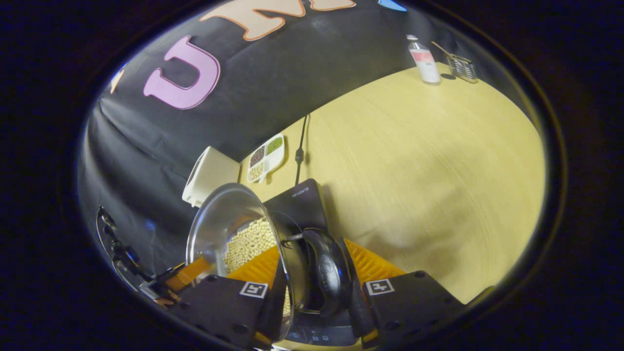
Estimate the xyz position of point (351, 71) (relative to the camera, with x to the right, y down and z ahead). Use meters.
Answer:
(0.118, -0.370, 0.357)

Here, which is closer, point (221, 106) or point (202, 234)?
point (202, 234)

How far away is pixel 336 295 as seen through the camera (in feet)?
0.27

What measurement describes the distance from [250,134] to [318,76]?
31.7cm

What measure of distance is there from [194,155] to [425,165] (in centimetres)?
74.1

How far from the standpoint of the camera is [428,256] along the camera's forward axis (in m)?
0.14

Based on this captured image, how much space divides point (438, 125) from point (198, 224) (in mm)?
523

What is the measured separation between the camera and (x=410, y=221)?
184mm

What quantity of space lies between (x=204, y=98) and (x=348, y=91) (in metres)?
0.46

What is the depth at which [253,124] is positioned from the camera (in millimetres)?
471

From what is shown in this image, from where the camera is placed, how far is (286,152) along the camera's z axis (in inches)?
16.96

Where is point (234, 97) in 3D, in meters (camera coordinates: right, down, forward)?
(-0.234, -0.278, 0.363)

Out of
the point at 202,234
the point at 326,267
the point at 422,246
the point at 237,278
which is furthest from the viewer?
the point at 202,234

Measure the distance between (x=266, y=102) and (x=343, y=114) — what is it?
23.6 centimetres

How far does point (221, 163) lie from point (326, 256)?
1.719 ft

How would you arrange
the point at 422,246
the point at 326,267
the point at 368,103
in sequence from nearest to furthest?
the point at 326,267
the point at 422,246
the point at 368,103

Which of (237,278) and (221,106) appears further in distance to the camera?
(221,106)

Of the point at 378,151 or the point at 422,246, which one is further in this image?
the point at 378,151

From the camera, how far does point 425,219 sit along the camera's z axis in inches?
6.74

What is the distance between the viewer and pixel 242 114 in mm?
423

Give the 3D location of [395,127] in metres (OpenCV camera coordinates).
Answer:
(0.170, -0.121, 0.273)

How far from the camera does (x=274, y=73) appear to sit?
33.0 centimetres

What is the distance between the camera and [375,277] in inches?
2.96
